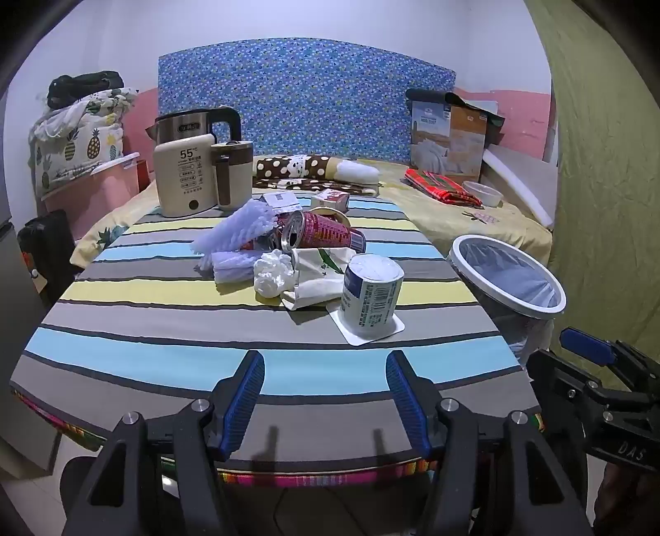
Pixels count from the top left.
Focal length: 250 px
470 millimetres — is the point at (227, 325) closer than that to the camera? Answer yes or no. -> yes
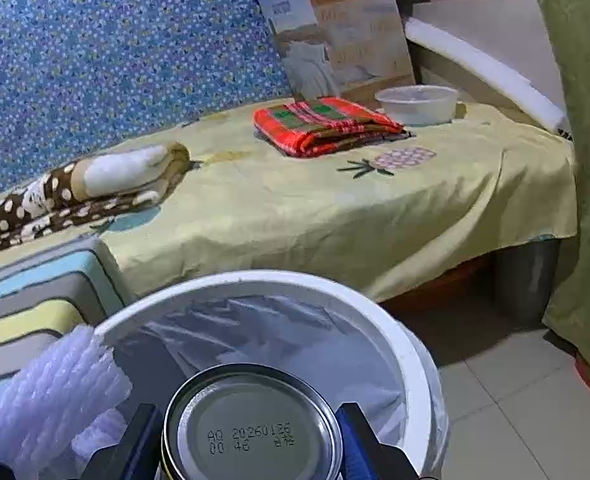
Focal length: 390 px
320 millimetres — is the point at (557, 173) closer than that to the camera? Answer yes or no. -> no
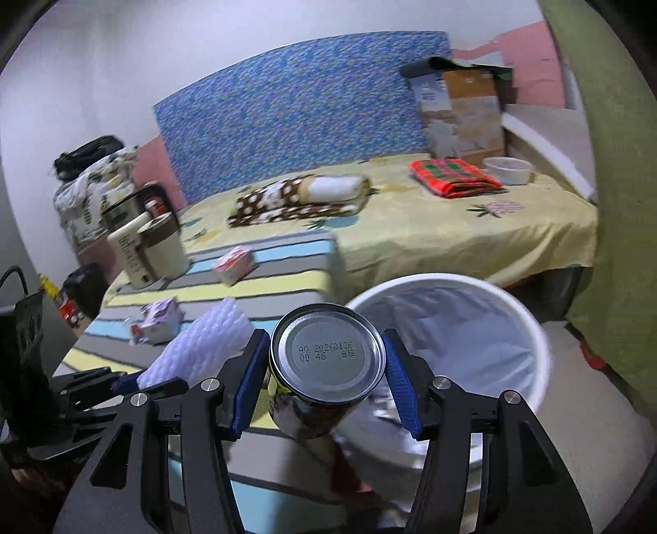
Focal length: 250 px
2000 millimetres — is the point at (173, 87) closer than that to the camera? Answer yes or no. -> yes
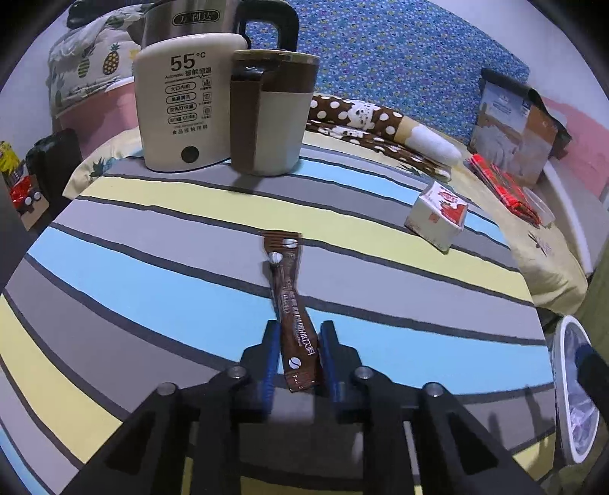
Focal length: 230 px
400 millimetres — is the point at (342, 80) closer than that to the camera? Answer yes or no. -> no
